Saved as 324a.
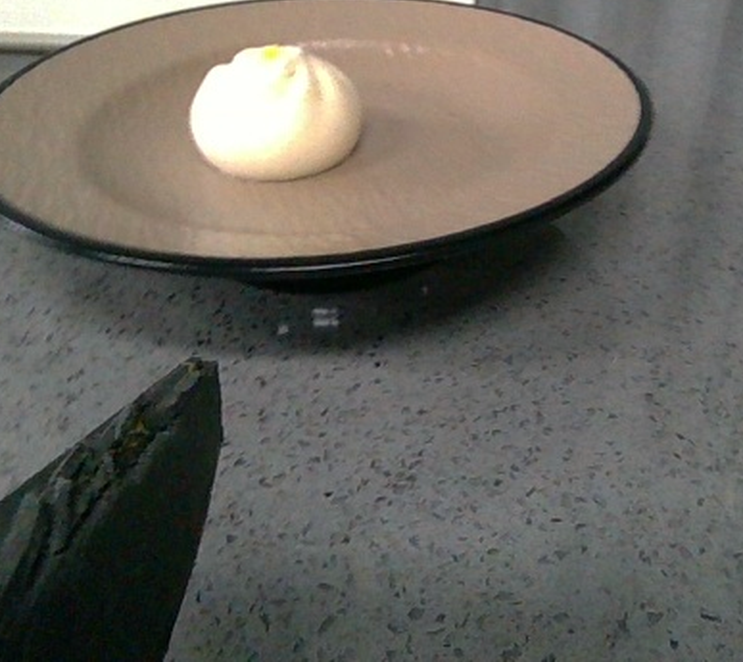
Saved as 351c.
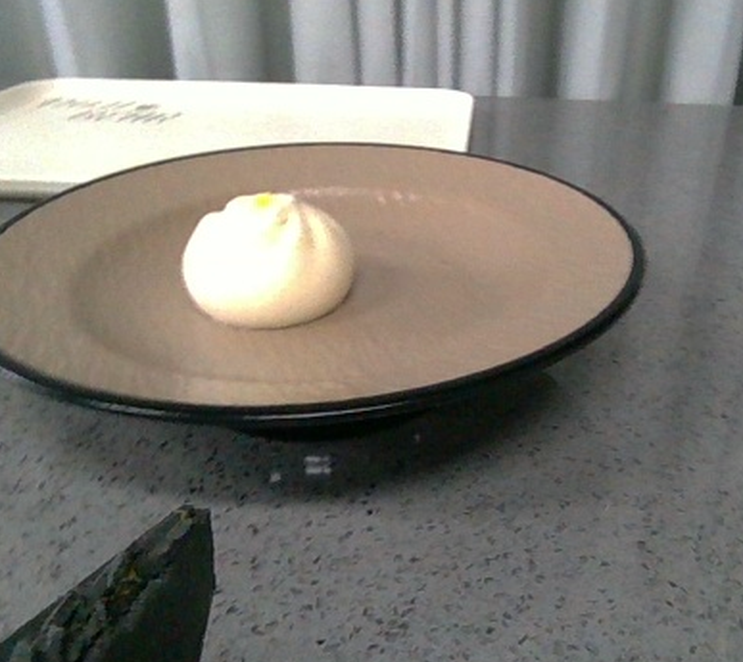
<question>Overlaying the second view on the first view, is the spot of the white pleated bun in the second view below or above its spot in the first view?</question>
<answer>below</answer>
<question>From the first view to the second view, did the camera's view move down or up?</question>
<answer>up</answer>
